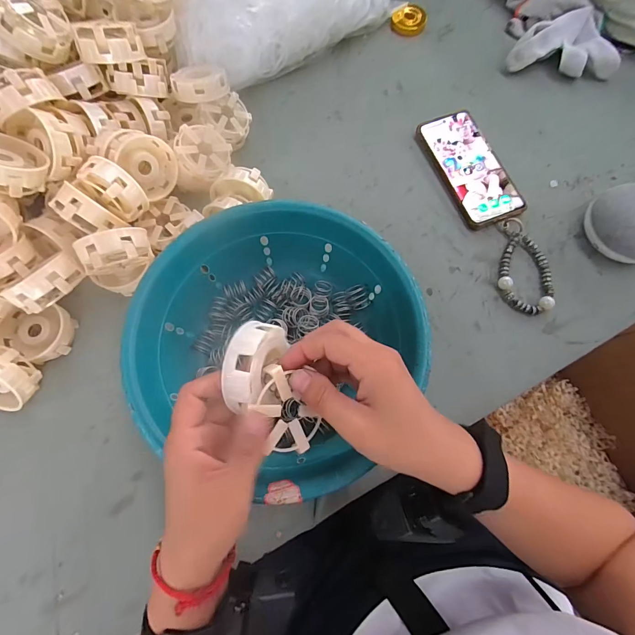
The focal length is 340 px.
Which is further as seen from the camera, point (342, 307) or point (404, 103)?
point (404, 103)

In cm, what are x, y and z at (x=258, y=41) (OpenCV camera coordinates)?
(-7.5, -35.2, 43.4)

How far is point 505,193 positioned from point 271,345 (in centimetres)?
38.3

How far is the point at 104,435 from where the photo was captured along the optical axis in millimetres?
351

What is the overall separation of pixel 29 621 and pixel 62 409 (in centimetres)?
18.1

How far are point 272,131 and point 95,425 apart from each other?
0.420 m

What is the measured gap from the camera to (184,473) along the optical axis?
20.8cm

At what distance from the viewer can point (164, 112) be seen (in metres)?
0.405

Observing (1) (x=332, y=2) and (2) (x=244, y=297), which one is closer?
(2) (x=244, y=297)

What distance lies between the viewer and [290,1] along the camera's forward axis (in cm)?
41.9

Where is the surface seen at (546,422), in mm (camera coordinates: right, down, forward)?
(601, 275, 889)

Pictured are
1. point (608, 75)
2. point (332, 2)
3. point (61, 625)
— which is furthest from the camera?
point (608, 75)

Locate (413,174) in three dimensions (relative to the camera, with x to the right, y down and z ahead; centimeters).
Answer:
(12.8, -19.0, 45.2)

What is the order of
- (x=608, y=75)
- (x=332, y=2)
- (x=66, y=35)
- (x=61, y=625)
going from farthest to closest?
(x=608, y=75)
(x=332, y=2)
(x=66, y=35)
(x=61, y=625)

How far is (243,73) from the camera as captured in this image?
449mm

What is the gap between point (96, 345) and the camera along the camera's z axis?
378 mm

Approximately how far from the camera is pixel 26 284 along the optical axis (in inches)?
11.93

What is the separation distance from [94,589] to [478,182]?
2.002 feet

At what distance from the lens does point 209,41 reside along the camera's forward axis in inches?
16.66

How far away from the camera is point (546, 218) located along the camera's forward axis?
44.4cm

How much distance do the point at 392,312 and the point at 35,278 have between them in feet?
1.092

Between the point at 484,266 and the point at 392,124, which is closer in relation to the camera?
the point at 484,266

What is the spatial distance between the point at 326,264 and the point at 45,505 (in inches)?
14.53
